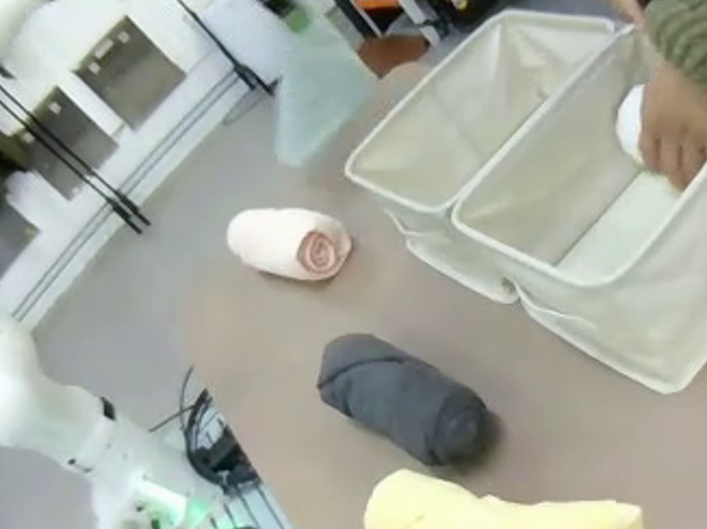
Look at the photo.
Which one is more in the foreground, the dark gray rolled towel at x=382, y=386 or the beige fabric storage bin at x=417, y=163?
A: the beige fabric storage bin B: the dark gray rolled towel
B

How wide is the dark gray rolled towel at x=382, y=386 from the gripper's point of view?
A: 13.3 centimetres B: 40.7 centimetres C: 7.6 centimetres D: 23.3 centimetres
C

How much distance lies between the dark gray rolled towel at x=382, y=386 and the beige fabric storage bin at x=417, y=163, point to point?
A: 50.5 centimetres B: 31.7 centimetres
B

